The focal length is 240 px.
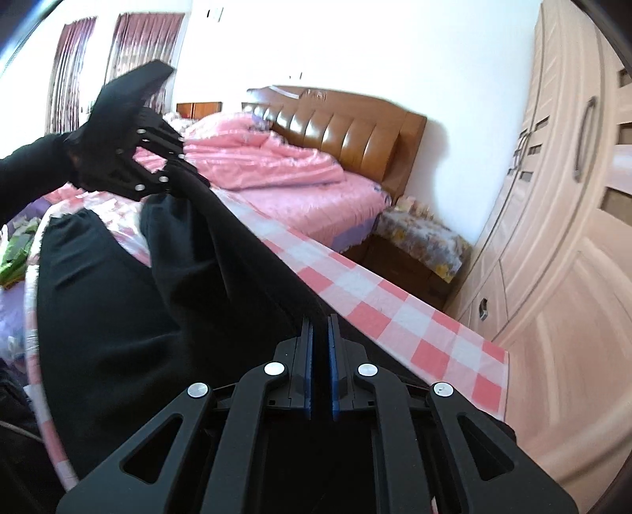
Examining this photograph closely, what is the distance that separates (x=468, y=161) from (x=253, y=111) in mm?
1861

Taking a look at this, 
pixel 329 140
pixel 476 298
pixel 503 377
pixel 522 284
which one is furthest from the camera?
pixel 329 140

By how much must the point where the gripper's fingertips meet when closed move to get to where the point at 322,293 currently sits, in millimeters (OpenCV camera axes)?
(5, 10, 248)

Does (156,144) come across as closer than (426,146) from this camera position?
Yes

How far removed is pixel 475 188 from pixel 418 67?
898mm

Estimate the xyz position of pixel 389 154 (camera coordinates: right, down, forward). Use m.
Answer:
(0.444, -0.681, 1.380)

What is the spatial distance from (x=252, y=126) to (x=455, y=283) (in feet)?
5.901

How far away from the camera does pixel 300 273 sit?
40.7cm

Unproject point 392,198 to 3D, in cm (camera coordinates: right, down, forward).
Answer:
(48.3, -42.0, 150.4)

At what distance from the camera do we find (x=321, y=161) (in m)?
1.327

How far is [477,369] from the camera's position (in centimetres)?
29.3

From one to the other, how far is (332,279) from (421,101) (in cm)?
151.2

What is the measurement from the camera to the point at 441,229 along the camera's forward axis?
138.9cm

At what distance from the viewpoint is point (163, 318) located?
0.256m

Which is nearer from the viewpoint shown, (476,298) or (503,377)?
(503,377)

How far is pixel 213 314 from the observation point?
10.01 inches

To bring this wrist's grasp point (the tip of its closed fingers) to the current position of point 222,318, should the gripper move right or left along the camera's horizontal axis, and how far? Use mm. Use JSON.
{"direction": "left", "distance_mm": 109}

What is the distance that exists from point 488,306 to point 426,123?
1270 mm

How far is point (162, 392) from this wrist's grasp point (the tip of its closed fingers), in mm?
186

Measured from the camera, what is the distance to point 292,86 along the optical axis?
166.8 centimetres

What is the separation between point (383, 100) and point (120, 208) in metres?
1.603

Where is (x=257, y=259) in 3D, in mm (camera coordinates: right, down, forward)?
(-50, -3, 198)

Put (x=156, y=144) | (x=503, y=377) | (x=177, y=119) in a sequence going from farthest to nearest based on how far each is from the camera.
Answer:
(x=177, y=119)
(x=503, y=377)
(x=156, y=144)

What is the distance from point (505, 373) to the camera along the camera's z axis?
0.287 meters

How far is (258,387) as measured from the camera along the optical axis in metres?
0.076

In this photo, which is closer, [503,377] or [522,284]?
[503,377]

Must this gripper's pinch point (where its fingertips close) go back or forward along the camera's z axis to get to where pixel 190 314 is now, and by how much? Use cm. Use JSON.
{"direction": "forward", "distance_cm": 11.3}
